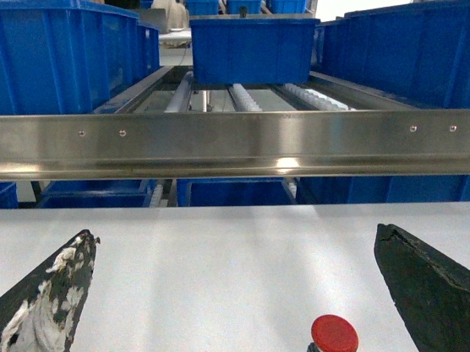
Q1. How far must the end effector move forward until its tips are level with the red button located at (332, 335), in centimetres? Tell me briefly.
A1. 9 cm forward.

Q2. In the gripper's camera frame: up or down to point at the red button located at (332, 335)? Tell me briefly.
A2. Shift down, then it points at the red button located at (332, 335).

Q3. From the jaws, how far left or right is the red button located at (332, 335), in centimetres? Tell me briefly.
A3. Roughly 10 cm to the right for the red button located at (332, 335).

